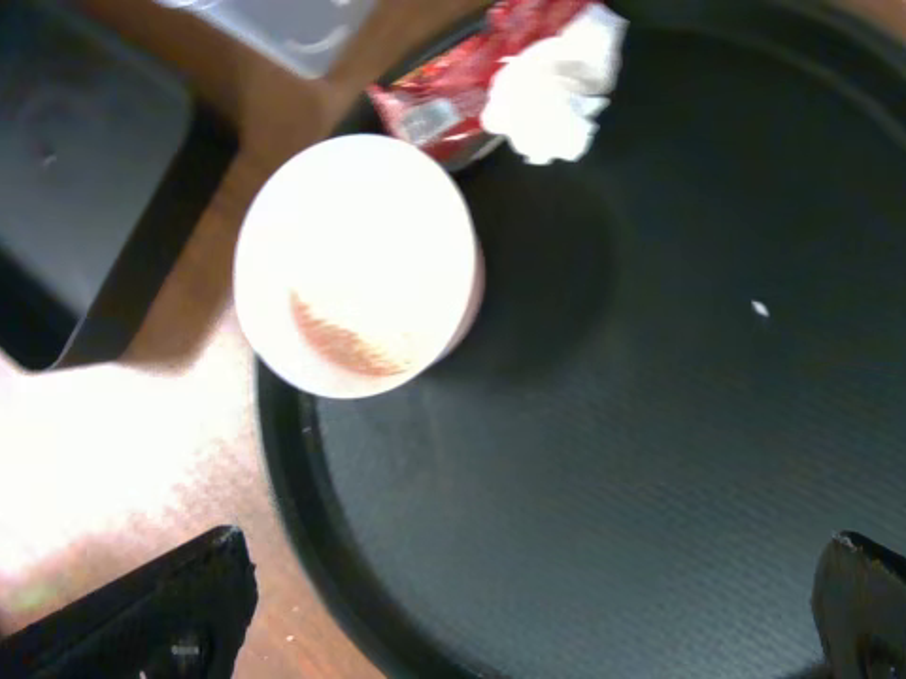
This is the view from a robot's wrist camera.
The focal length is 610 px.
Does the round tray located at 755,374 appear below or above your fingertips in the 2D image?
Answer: The round tray located at 755,374 appears above the fingertips in the 2D image.
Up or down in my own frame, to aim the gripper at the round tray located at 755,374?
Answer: In the gripper's frame, pointing straight at the round tray located at 755,374 requires the gripper to move down.
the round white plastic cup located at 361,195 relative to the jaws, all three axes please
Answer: Relative to the gripper's fingertips, the round white plastic cup located at 361,195 is positioned 86 millimetres left, 11 millimetres up and 228 millimetres forward.
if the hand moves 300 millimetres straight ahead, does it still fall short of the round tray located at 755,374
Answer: no
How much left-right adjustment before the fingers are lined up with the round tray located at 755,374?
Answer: The arm's lateral step to align the jaws with the round tray located at 755,374 is 98 millimetres right.
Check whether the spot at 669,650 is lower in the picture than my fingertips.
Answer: Yes.
